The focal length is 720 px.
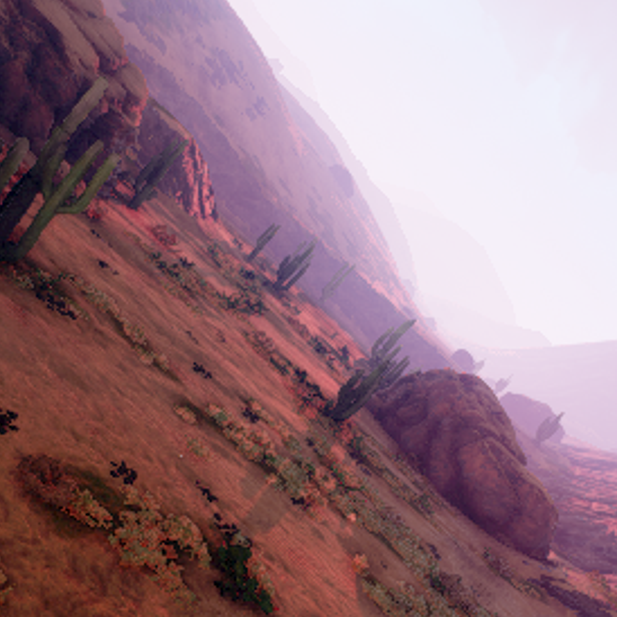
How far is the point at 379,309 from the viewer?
80.5 meters

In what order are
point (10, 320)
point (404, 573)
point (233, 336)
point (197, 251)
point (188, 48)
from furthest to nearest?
point (188, 48), point (197, 251), point (233, 336), point (404, 573), point (10, 320)

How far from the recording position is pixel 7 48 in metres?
24.0

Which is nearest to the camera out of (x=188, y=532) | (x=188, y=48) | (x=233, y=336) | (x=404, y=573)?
(x=188, y=532)

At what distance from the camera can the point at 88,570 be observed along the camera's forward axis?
26.3ft

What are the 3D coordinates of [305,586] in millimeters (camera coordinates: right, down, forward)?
(-62, 5047, 12325)

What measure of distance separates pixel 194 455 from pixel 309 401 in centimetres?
1175

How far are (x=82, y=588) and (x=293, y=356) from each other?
24.7m

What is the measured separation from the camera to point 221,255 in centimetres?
4144

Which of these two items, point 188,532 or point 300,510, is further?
point 300,510

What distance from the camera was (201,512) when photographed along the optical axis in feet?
38.5

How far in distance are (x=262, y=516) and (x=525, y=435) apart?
213ft

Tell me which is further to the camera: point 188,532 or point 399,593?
point 399,593

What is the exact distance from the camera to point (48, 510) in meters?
8.46

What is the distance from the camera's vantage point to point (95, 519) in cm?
910

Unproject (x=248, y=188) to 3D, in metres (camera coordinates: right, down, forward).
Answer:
(-5.76, -10.57, 72.05)

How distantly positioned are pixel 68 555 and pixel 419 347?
72321mm

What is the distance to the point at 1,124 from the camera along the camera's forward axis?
23231 mm

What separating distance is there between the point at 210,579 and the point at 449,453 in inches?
985

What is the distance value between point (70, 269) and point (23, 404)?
25.7 feet

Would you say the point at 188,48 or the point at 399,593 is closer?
the point at 399,593

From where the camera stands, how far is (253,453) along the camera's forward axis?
16.0 metres

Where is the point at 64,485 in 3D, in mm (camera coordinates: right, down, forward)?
(-3073, 2229, 8693)
